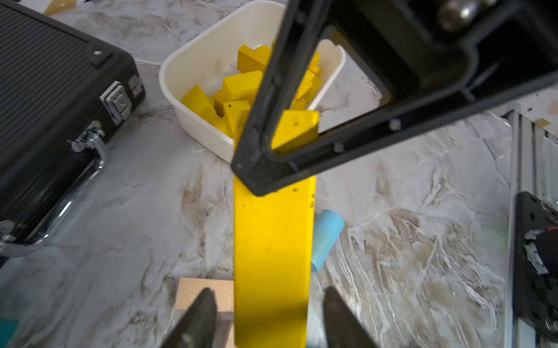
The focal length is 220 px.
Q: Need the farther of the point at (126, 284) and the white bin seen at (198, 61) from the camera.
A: the white bin seen at (198, 61)
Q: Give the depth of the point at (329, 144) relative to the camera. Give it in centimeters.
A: 6.9 cm
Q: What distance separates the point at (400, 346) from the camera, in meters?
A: 0.237 m
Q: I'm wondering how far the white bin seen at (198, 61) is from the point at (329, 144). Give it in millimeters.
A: 268 mm
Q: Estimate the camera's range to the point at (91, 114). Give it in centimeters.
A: 20.6 cm
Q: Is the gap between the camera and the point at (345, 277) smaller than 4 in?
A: no
